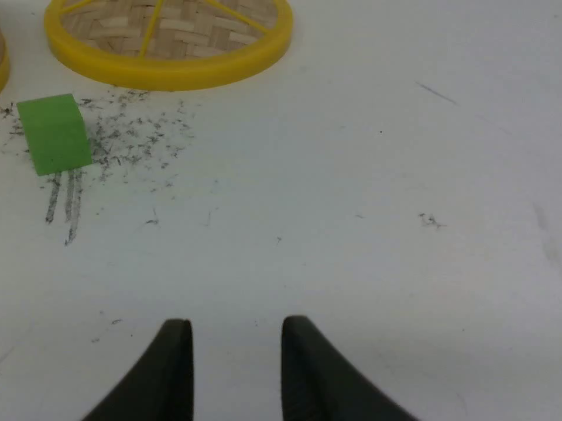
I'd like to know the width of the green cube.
The green cube: about 34 mm.
